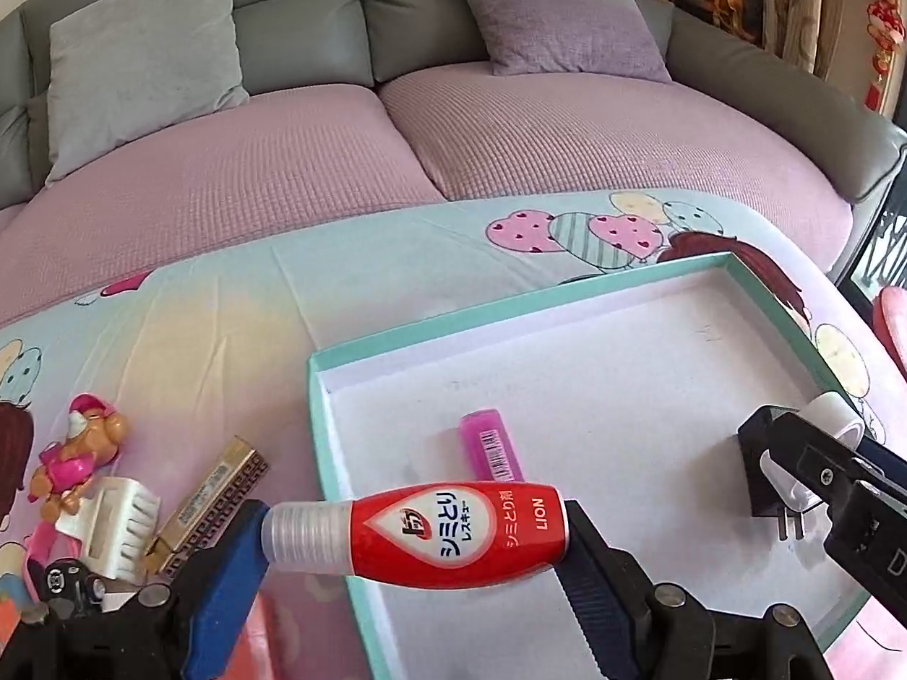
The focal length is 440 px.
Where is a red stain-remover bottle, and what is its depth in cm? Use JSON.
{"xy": [467, 534], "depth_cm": 9.8}
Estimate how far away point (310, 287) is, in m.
0.29
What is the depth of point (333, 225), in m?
0.34
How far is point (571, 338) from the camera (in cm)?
24.3
